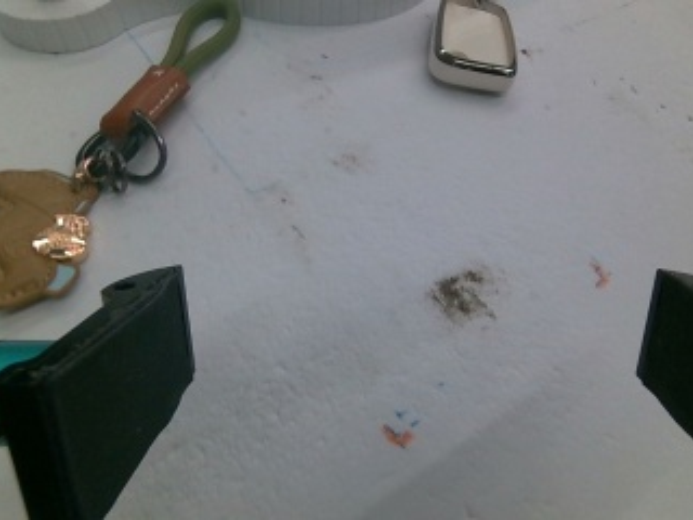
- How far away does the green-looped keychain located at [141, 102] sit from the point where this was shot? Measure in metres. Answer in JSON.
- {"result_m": 0.183}
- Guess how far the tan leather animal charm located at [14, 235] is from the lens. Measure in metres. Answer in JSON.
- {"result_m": 0.154}
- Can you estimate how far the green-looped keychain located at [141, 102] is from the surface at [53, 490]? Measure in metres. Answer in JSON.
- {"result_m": 0.160}
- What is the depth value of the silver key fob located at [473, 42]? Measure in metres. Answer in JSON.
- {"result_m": 0.221}
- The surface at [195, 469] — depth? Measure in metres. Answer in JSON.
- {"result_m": 0.128}
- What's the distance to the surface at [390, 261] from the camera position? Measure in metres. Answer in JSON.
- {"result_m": 0.167}
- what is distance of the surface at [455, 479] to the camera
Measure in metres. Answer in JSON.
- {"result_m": 0.130}
